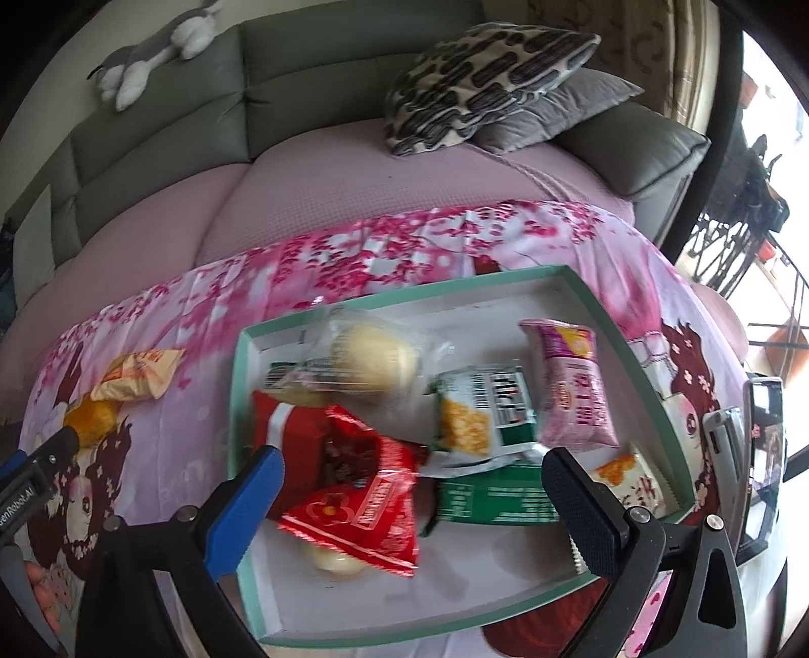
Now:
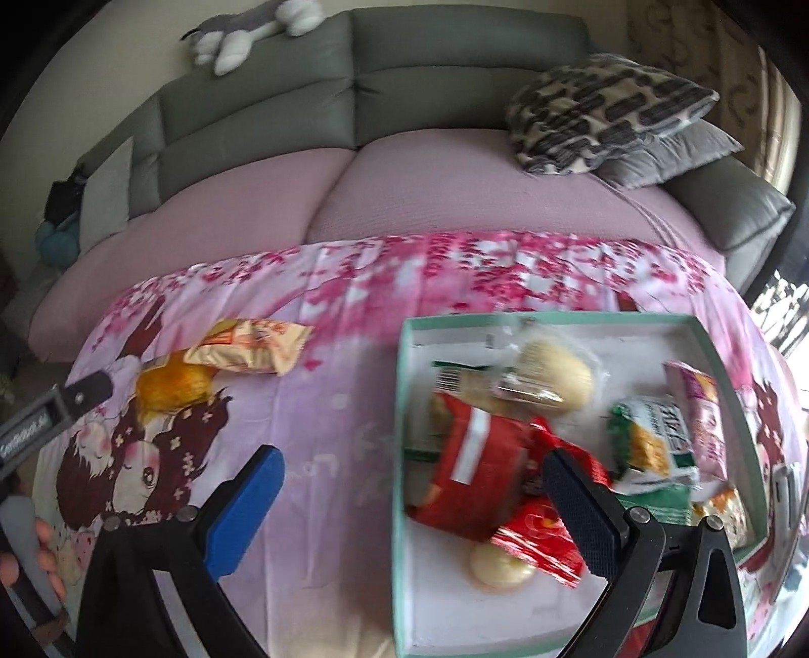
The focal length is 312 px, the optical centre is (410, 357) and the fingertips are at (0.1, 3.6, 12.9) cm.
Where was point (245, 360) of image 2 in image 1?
[132, 390]
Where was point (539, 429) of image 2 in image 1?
[333, 416]
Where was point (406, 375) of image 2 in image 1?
[245, 380]
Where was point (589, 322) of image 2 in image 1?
[428, 295]
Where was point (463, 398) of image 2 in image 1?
[279, 395]
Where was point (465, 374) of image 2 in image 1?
[288, 371]
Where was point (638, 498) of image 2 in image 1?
[471, 480]
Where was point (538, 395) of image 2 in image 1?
[341, 382]
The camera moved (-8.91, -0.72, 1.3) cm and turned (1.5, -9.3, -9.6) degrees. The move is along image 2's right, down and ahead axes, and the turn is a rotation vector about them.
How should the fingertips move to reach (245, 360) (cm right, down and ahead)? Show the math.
Same point in image 1: (132, 390)
Lens distortion: too large to triangulate
Estimated depth ~ 22.5 cm
Right of the camera ~ -13.2 cm
Down from the camera ~ 0.3 cm
From the fingertips = (right, down, depth) - fingertips = (-13.2, 0.3, 22.5) - (0.1, 3.6, 12.9) = (-13.3, -3.3, 9.6) cm
Between the fingers? no
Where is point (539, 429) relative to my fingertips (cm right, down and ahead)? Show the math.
Same point in image 1: (333, 416)
Lens distortion: too large to triangulate
Estimated depth ~ 15.5 cm
Right of the camera ~ 7.0 cm
Down from the camera ~ 3.9 cm
From the fingertips = (right, down, depth) - fingertips = (7.0, 3.9, 15.5) - (0.1, 3.6, 12.9) = (6.9, 0.3, 2.6) cm
Between the fingers? no
